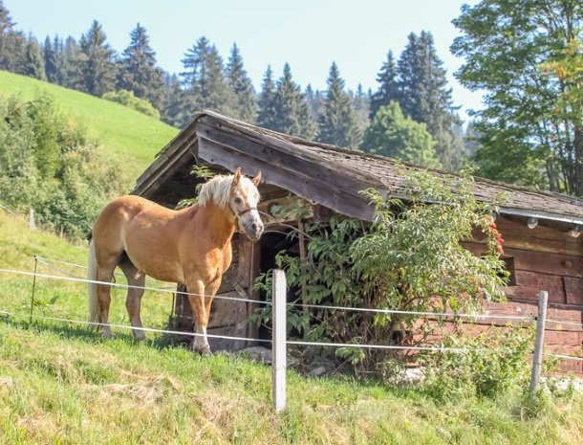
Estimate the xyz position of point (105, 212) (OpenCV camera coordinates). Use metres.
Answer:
(-2.42, -0.12, 8.70)

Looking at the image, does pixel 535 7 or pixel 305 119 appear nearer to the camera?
pixel 535 7

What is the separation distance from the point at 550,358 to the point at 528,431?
244 cm

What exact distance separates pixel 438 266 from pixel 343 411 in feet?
6.95

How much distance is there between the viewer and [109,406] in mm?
5633

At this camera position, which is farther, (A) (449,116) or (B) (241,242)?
(A) (449,116)

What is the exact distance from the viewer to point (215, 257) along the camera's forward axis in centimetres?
773

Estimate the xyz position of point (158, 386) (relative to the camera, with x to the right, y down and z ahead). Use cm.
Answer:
(-122, 150, 612)

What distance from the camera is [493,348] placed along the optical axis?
795cm

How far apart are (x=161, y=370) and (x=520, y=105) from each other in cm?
1974

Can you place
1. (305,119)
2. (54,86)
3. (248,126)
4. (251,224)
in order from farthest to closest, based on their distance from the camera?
(305,119)
(54,86)
(248,126)
(251,224)

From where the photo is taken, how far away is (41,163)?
32.2 m

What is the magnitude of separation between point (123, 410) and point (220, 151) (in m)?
4.93

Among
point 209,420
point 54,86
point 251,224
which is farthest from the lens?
point 54,86

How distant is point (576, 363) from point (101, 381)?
8.20 metres

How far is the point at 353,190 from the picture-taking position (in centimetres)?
789

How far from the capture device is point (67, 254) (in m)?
22.4

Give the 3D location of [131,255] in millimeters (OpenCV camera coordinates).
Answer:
(-2003, 407, 8359)

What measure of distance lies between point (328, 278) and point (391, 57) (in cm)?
6906

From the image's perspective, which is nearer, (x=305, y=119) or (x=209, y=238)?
(x=209, y=238)

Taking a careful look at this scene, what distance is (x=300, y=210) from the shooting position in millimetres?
8750

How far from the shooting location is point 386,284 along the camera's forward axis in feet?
25.7

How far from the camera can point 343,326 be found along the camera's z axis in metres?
8.12
